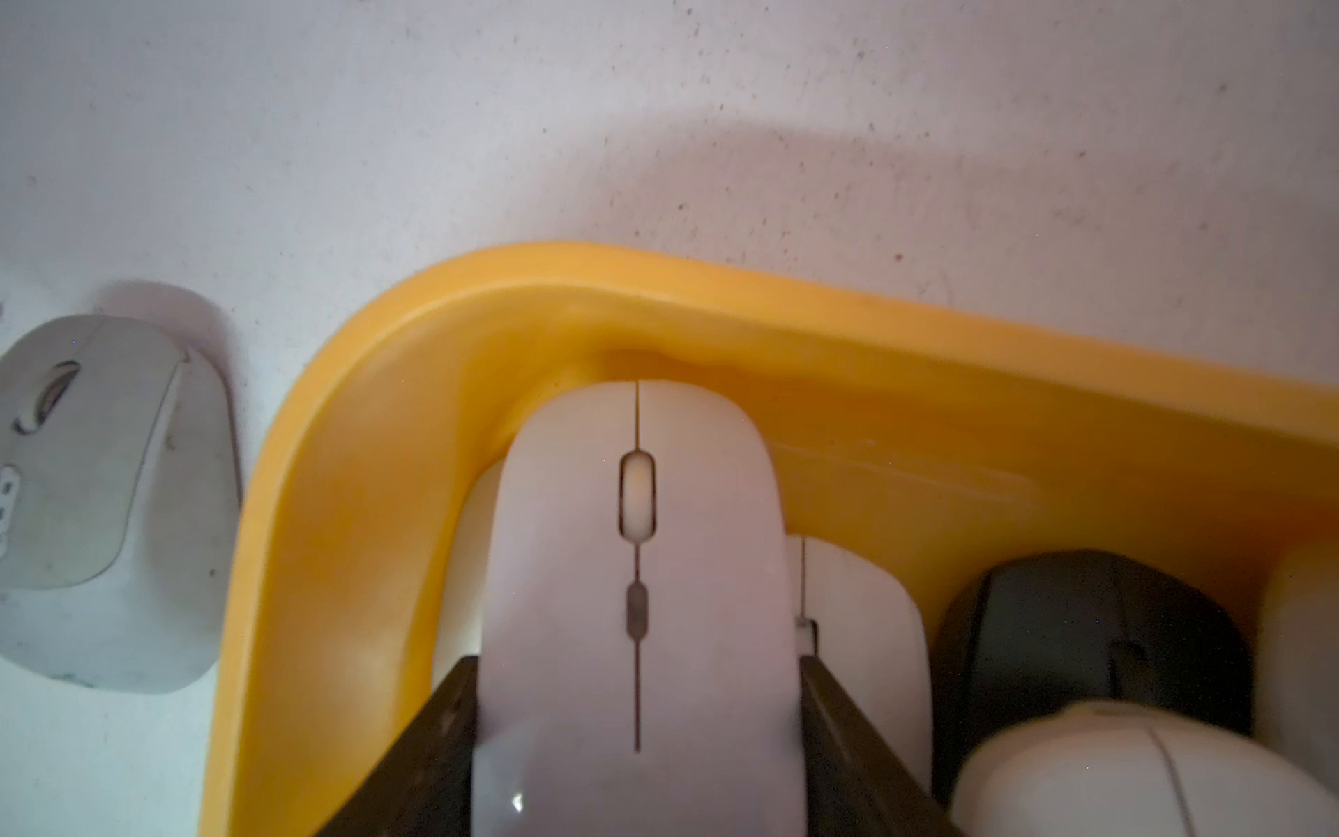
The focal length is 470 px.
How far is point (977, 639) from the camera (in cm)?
10.0
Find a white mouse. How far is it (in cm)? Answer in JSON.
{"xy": [118, 466], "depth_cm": 13.0}
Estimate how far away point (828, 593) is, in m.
0.103
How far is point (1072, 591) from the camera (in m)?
0.099
